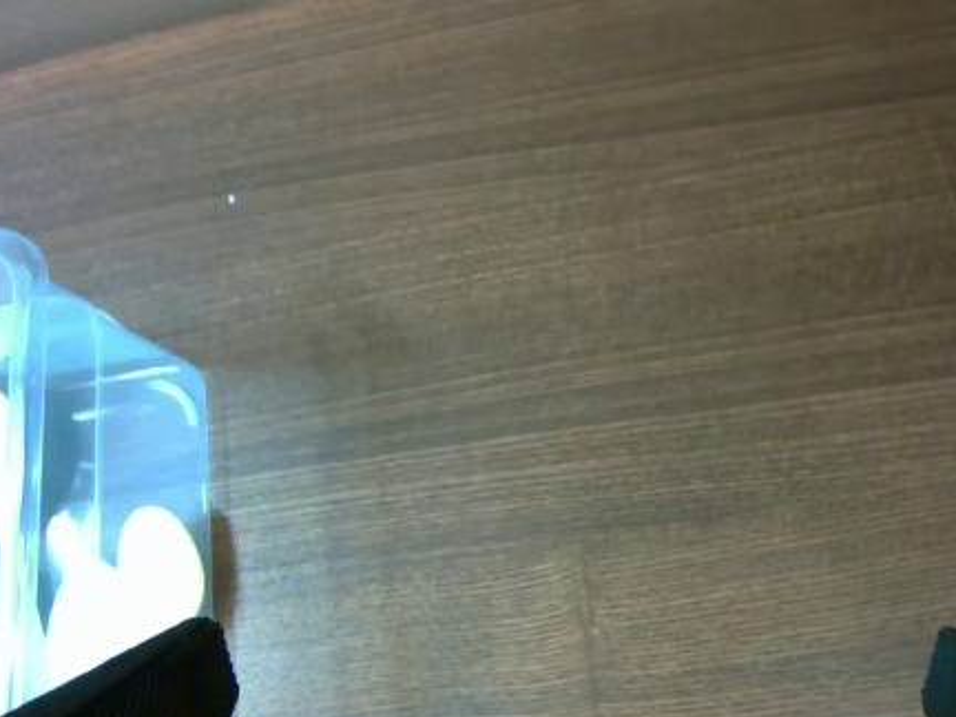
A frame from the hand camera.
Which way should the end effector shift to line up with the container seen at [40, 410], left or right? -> Left
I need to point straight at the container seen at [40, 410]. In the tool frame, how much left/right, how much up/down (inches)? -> Left 8.8 inches, down 2.2 inches
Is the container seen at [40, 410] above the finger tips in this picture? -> Yes
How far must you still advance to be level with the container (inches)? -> ~7.5 inches
